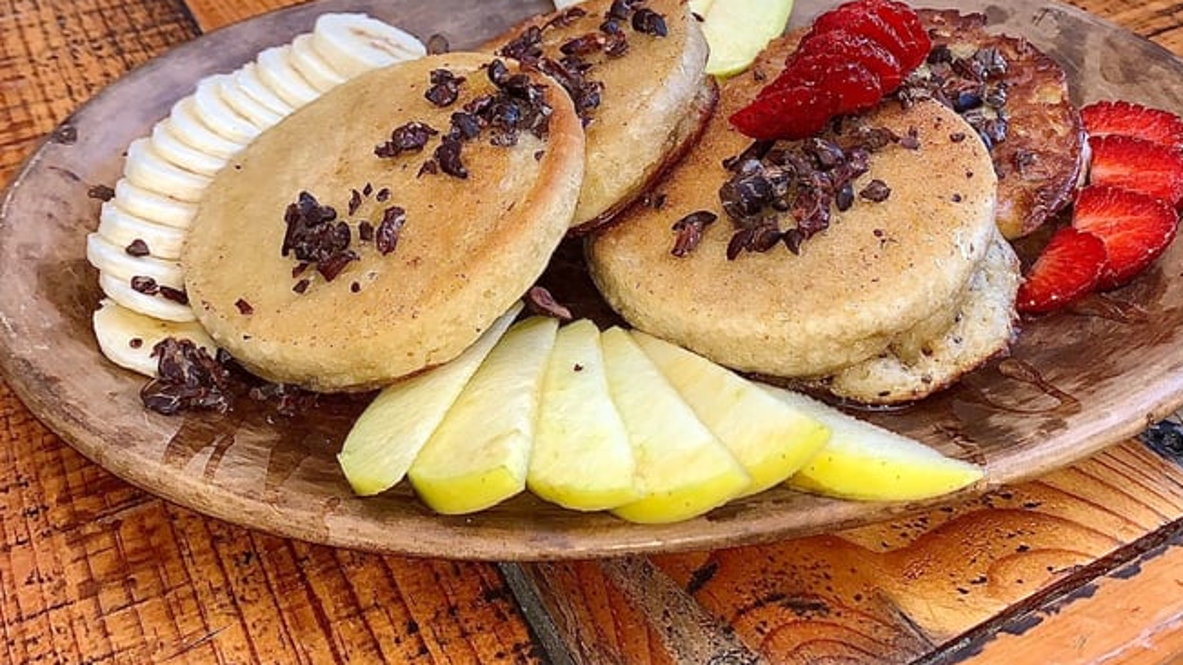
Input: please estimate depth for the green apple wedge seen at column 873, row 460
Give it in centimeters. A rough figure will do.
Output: 44 centimeters
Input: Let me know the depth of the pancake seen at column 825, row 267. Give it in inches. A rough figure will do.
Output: 19 inches
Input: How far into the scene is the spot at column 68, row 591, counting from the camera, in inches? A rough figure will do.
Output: 18 inches
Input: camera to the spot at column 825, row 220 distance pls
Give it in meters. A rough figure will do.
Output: 0.48 meters
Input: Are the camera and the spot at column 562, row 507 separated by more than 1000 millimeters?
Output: nope
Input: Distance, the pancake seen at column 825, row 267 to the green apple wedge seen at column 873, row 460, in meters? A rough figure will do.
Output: 0.06 meters
